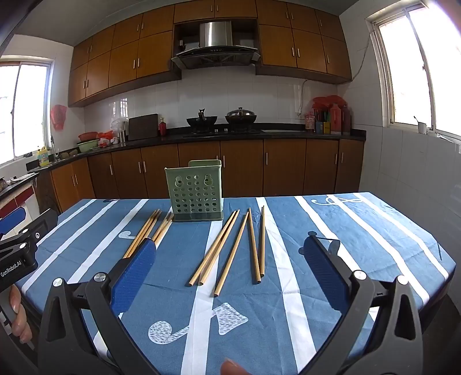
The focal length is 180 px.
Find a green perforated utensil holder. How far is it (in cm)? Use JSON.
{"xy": [194, 186], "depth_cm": 41.9}
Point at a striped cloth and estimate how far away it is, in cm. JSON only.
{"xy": [271, 326], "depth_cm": 17.9}
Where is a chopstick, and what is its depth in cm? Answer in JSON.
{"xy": [202, 280], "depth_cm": 25.9}
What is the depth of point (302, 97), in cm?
190.0
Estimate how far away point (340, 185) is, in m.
1.666
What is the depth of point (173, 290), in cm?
23.9
